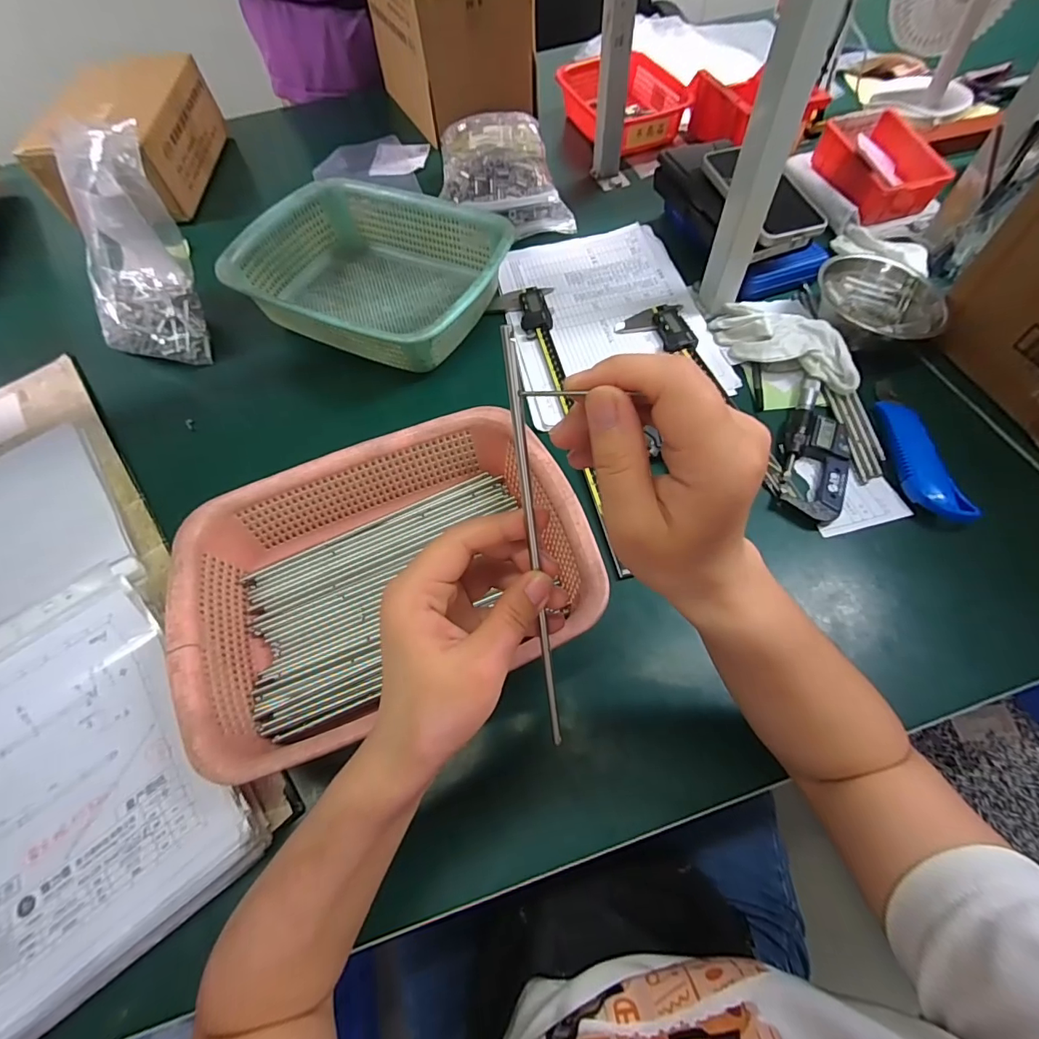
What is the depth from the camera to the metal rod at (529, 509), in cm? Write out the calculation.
Opposite edges: (508, 324), (561, 742)
Actual size across the line of sight ≈ 20.2 cm
Apparent size = √((561 − 508)² + (742 − 324)²) = 421 px
Focal length ≈ 490 px
Depth = focal length × actual size ÷ apparent size = 490 × 20.2 ÷ 421 = 23.5 cm
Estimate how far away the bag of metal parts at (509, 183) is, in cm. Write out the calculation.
Opposite edges: (440, 195), (559, 195)
Actual size across the line of sight ≈ 15.9 cm
Apparent size = 559 − 440 = 119 px
Depth = focal length × actual size ÷ apparent size = 490 × 15.9 ÷ 119 = 65.5 cm
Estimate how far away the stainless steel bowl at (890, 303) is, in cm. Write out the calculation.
Opposite edges: (817, 304), (947, 305)
Actual size across the line of sight ≈ 13.2 cm
Apparent size = √((947 − 817)² + (305 − 304)²) = 130 px
Depth = focal length × actual size ÷ apparent size = 490 × 13.2 ÷ 130 = 49.8 cm
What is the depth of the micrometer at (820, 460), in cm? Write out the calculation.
Opposite edges: (813, 378), (813, 521)
Actual size across the line of sight ≈ 13.2 cm
Apparent size = 521 − 378 = 143 px
Depth = focal length × actual size ÷ apparent size = 490 × 13.2 ÷ 143 = 45.2 cm
